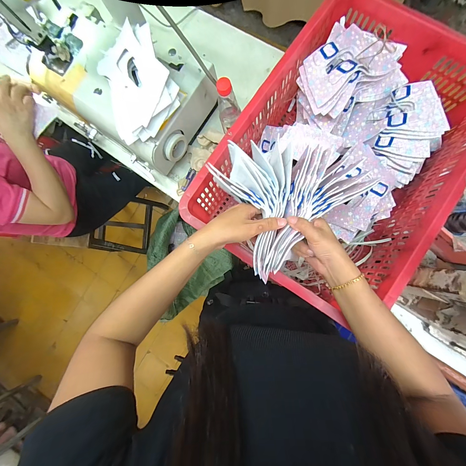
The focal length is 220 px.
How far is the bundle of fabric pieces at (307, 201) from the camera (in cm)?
33.3
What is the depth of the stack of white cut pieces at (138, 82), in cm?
47.7
